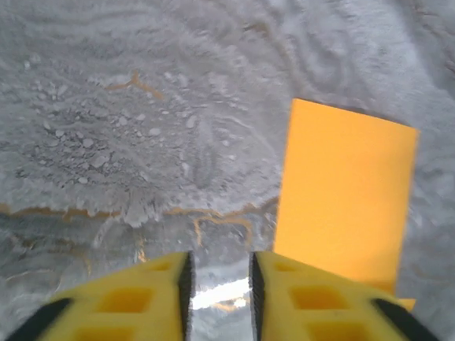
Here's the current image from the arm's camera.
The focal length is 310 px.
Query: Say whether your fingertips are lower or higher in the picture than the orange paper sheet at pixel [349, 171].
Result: Lower.
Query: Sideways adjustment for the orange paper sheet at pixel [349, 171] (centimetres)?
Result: Right: 7.0 cm.
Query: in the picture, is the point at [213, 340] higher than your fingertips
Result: No.
